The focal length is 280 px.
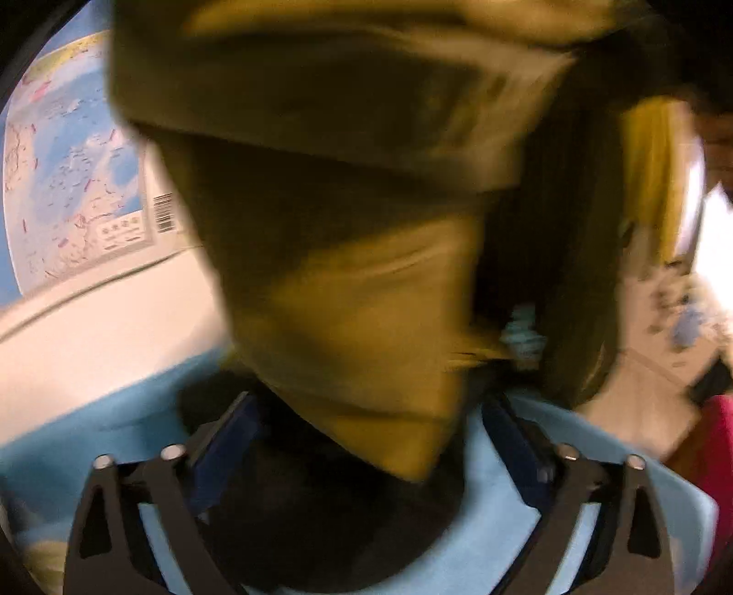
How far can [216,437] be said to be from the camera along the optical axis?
7.7cm

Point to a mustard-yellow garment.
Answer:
(348, 298)

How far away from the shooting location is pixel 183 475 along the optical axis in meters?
0.055

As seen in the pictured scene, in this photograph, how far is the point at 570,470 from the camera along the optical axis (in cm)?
5.5
